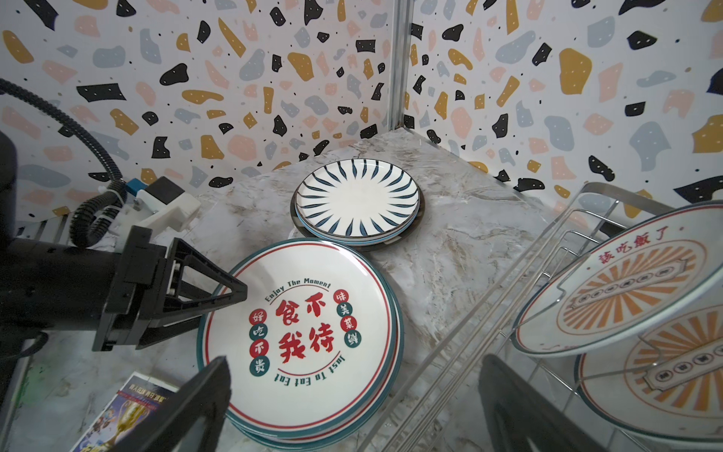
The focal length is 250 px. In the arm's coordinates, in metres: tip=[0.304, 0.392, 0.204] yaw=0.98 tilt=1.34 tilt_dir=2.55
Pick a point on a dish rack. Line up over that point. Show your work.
Dish rack: pixel (433, 413)
Going straight down, the gripper lands: below the image
Offset right in the image ≈ 0.071 m
Offset up in the image ≈ 0.033 m
Image right, in the arm's axes = (cos(yaw), sin(yaw)) = (cos(0.98), sin(0.98)) = (0.557, 0.830)
Image up, in the arm's axes = (-sin(yaw), cos(yaw)) = (-0.830, 0.557)
Move = offset right * image right + offset up * image up = 0.071 * (0.557, 0.830) + 0.033 * (-0.830, 0.557) = (0.012, 0.077) m
New position = tip + move = (0.304, 0.392) + (0.012, 0.077) = (0.316, 0.469) m
Distance to move = sqrt(0.012^2 + 0.077^2) = 0.078 m
Lined up already (within 0.02 m)? 0.078 >= 0.02, so no
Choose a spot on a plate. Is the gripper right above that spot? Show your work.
Plate: pixel (357, 198)
Going straight down, the gripper lands: below the image
Offset right in the image ≈ 0.006 m
Offset up in the image ≈ 0.313 m
Image right, in the arm's axes = (cos(yaw), sin(yaw)) = (cos(0.98), sin(0.98)) = (0.557, 0.830)
Image up, in the arm's axes = (-sin(yaw), cos(yaw)) = (-0.830, 0.557)
Move = offset right * image right + offset up * image up = 0.006 * (0.557, 0.830) + 0.313 * (-0.830, 0.557) = (-0.256, 0.179) m
New position = tip + move = (0.304, 0.392) + (-0.256, 0.179) = (0.048, 0.571) m
Distance to move = sqrt((-0.256)^2 + 0.179^2) = 0.312 m
Lined up (within 0.02 m)? 0.312 >= 0.02, so no
